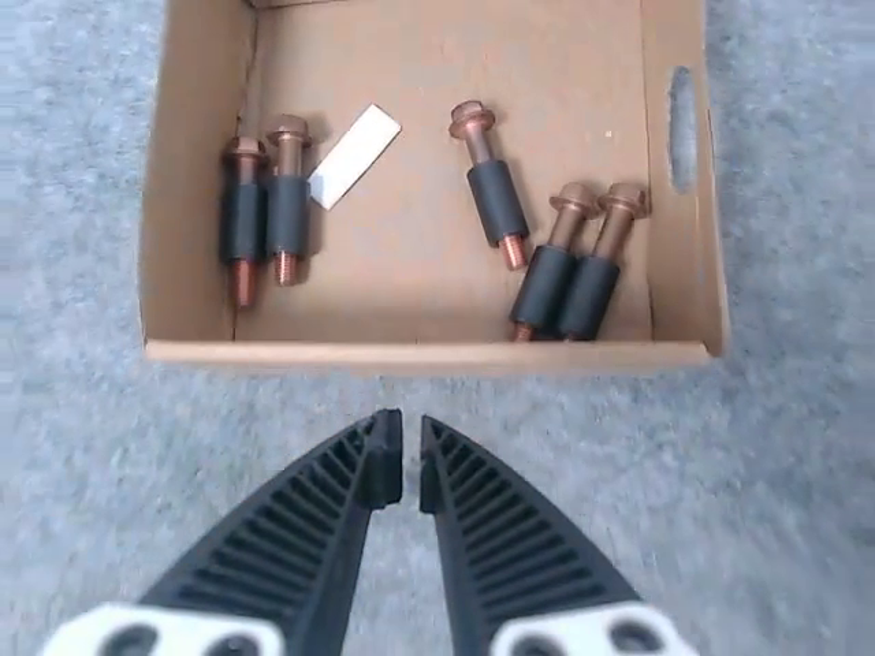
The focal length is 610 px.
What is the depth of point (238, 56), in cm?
28.2
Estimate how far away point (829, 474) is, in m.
0.243
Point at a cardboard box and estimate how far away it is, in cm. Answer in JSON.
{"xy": [410, 356], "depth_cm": 19.7}
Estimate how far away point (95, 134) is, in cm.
30.2
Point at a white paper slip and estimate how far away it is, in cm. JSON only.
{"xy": [353, 157], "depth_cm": 28.2}
